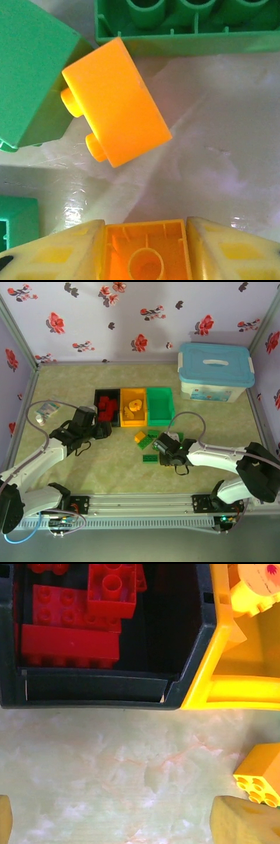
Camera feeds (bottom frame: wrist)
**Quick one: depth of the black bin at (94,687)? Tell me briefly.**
The black bin at (94,687) sits 17.2 centimetres from the camera.

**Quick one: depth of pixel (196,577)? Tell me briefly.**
Pixel (196,577) sits 16.9 centimetres from the camera.

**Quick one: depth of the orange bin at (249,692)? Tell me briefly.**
The orange bin at (249,692) sits 21.7 centimetres from the camera.

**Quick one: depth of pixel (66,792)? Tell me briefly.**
Pixel (66,792) sits 19.0 centimetres from the camera.

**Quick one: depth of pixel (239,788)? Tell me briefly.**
Pixel (239,788) sits 24.6 centimetres from the camera.

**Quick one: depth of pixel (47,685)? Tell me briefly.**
Pixel (47,685) sits 16.0 centimetres from the camera.

